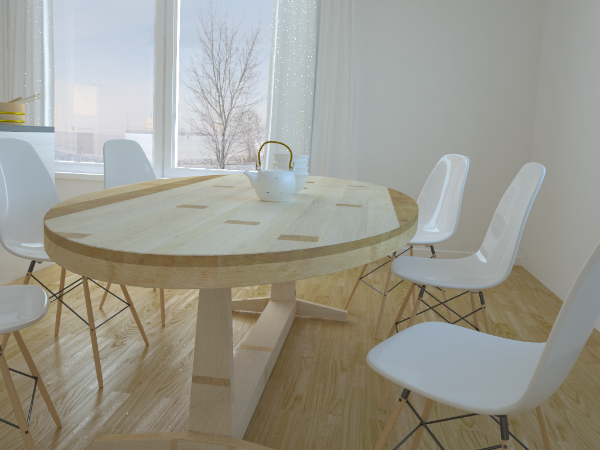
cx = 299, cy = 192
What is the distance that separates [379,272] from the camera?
12.4ft

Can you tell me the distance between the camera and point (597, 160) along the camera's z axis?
289 centimetres

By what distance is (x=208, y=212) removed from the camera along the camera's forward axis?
150cm

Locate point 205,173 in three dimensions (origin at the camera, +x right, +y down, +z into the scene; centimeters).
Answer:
(-82, -17, 453)

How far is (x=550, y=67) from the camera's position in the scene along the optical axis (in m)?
3.76

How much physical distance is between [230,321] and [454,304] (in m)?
2.00

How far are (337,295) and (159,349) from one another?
4.09 feet

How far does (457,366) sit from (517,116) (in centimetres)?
334

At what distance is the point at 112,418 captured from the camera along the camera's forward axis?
172 cm

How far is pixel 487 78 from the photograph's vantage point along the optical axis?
4080mm

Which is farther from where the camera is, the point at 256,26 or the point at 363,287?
the point at 256,26

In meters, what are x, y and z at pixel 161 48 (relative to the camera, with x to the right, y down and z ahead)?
(-1.20, -1.24, 4.48)

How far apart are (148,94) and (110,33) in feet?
2.06

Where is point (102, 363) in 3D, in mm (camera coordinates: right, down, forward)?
(-809, 700, 2120)

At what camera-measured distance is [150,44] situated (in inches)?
178

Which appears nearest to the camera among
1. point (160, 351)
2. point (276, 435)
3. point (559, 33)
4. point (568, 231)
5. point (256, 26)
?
point (276, 435)

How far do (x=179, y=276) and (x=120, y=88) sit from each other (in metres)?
4.01

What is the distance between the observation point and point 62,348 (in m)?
2.24

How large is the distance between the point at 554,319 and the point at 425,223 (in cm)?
92

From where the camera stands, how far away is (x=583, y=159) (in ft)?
10.1

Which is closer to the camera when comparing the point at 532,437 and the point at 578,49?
the point at 532,437

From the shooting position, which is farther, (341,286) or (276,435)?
(341,286)

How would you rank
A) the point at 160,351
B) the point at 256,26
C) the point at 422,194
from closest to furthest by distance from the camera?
the point at 160,351, the point at 422,194, the point at 256,26
